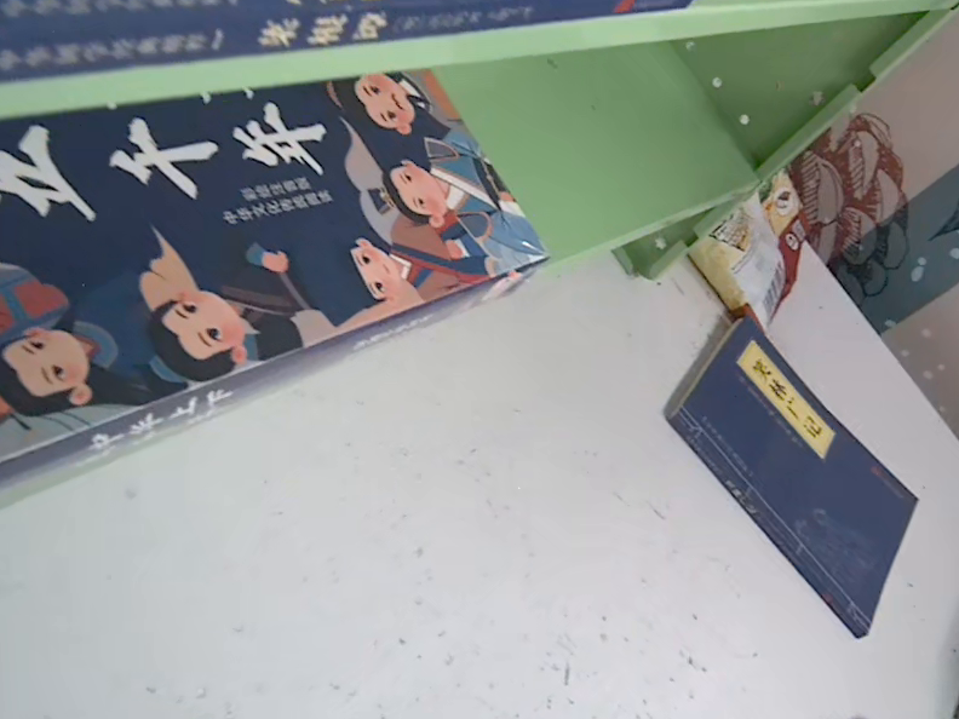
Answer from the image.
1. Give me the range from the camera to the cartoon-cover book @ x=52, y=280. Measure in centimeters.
Depth: 21.7 centimeters.
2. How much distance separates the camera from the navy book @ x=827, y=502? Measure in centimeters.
58.3 centimeters from the camera.
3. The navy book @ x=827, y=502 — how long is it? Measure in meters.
I'd guess 0.191 meters.
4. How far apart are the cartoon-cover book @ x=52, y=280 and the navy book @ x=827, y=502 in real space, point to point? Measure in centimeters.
Somewhere around 51.9 centimeters.
